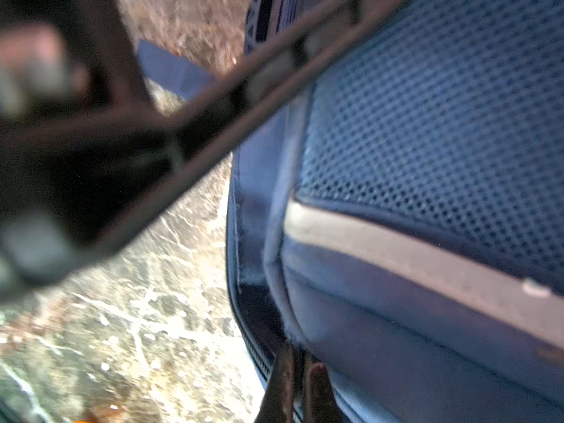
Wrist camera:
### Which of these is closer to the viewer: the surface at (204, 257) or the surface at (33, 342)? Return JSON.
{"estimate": "surface at (204, 257)"}

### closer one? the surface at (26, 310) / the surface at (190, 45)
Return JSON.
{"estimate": "surface at (190, 45)"}

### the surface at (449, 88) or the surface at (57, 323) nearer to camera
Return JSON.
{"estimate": "surface at (449, 88)"}

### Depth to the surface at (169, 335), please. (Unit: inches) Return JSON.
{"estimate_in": 8.2}

